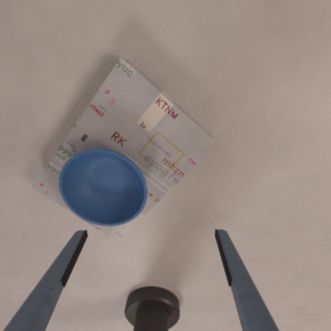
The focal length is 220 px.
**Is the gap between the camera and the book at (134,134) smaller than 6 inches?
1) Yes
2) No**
2) No

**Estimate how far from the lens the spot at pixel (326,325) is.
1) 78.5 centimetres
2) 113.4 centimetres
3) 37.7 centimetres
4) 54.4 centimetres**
3) 37.7 centimetres

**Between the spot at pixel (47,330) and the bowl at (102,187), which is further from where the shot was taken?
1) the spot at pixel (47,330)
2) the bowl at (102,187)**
1) the spot at pixel (47,330)

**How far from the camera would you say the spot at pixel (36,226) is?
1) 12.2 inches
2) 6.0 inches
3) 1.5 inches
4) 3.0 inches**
1) 12.2 inches

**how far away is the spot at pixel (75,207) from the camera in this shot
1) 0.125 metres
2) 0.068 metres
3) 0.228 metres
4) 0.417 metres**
3) 0.228 metres

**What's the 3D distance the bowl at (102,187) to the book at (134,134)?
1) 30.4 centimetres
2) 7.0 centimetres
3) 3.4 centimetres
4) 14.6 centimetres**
2) 7.0 centimetres

